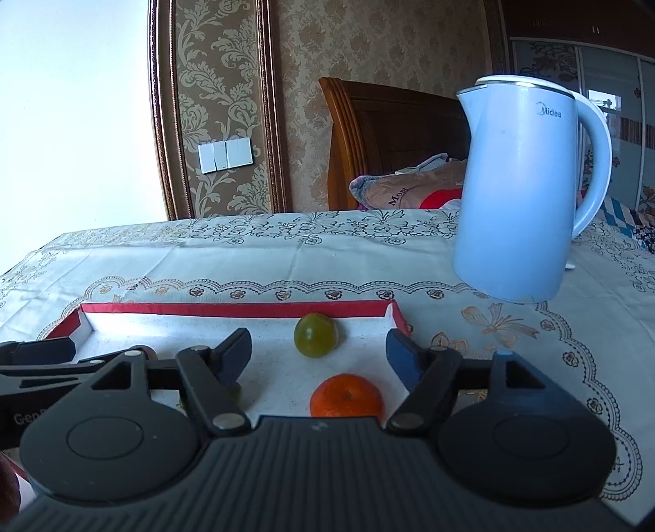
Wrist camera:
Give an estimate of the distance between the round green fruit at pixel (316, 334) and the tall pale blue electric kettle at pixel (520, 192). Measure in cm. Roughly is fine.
24

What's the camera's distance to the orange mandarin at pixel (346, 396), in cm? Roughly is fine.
16

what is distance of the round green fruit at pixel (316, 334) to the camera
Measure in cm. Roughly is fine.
22

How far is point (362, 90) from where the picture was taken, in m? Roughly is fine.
1.14

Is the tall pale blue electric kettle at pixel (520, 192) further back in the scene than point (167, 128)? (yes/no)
no

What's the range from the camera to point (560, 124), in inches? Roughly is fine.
8

